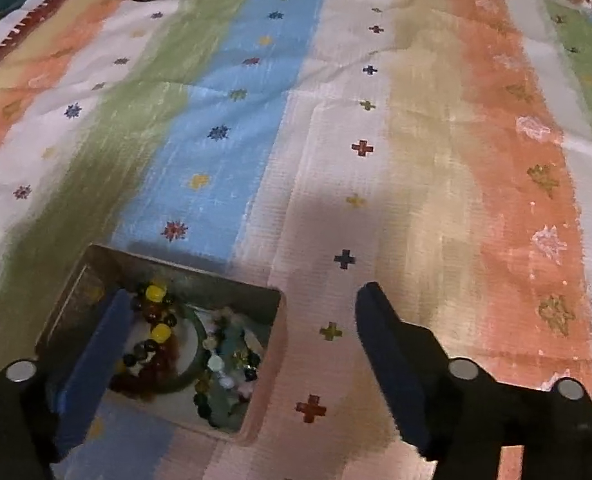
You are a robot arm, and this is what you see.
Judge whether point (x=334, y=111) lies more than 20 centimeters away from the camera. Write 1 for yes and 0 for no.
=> 1
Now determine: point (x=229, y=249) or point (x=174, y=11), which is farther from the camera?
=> Point (x=174, y=11)
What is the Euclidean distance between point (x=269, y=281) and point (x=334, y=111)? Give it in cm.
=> 18.7 centimeters
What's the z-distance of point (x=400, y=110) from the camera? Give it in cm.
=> 37.8 centimeters
